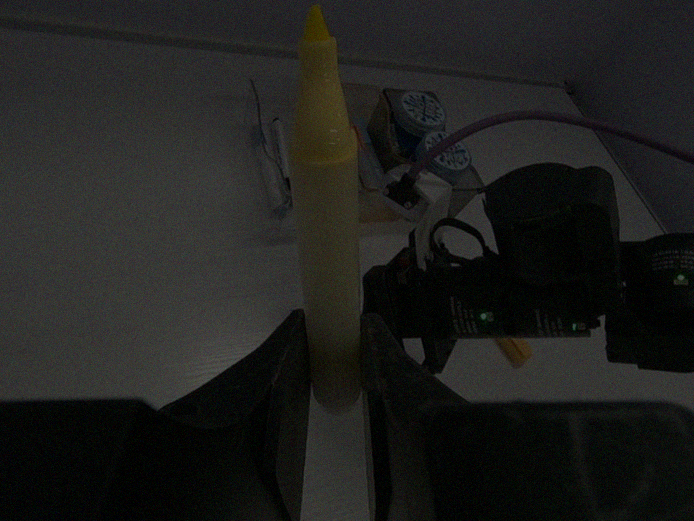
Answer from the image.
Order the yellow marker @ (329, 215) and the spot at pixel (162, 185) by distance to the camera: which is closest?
The yellow marker @ (329, 215).
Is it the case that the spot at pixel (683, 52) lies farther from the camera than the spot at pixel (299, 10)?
Yes.
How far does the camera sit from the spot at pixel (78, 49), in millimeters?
About 524 mm.
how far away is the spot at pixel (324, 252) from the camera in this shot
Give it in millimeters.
About 101 mm.
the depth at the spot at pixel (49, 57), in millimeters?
About 504 mm.
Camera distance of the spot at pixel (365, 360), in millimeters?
About 99 mm.
